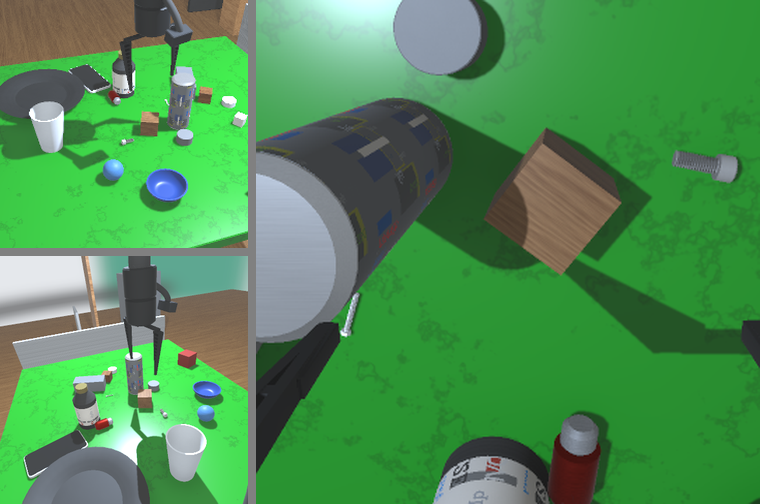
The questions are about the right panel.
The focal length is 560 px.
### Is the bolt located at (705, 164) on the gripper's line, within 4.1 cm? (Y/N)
N.

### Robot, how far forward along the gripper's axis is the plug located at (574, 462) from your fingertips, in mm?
About 106 mm.

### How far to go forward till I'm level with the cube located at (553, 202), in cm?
About 9.2 cm.

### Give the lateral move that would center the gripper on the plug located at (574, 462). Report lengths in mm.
Right 18 mm.

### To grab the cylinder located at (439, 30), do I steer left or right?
Left.

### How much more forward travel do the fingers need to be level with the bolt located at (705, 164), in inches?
About 4.8 in.

